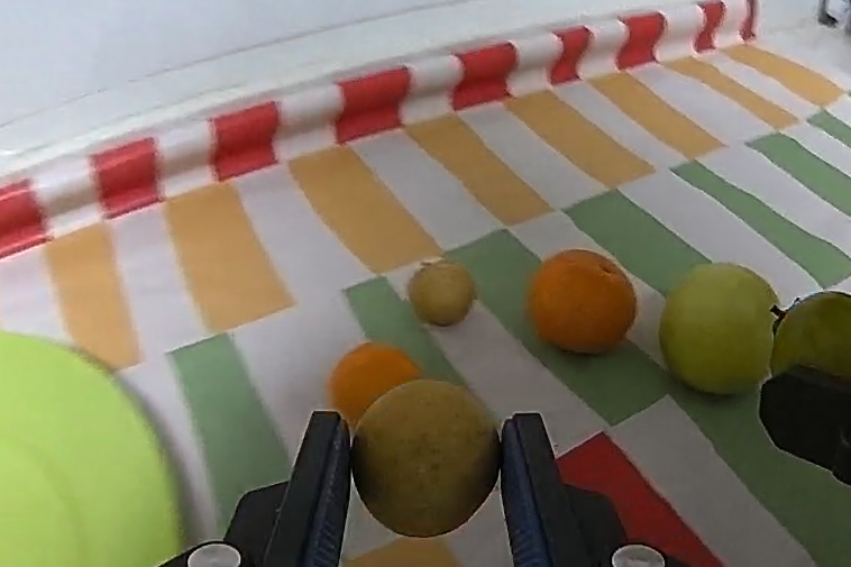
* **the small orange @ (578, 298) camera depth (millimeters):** 250
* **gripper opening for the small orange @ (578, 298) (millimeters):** 42
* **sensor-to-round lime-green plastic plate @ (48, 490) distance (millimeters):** 208
